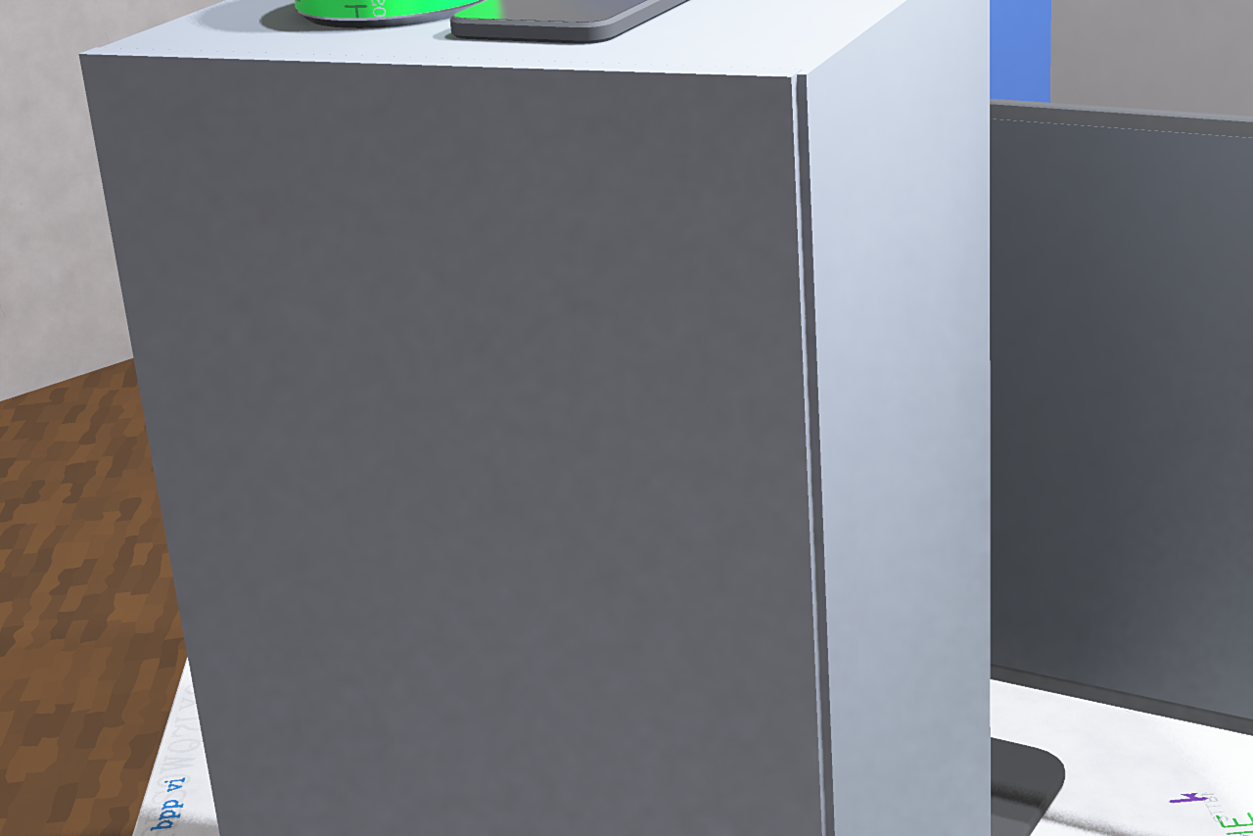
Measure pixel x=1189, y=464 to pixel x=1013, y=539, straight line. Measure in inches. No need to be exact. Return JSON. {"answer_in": 5}
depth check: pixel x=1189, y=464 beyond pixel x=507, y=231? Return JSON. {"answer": true}
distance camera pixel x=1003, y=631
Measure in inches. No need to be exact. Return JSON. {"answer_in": 47}
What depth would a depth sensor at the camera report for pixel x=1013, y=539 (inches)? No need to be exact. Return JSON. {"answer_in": 46}
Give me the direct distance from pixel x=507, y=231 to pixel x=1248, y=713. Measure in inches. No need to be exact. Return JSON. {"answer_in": 23}
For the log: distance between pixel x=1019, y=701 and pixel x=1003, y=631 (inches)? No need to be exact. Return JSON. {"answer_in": 8}
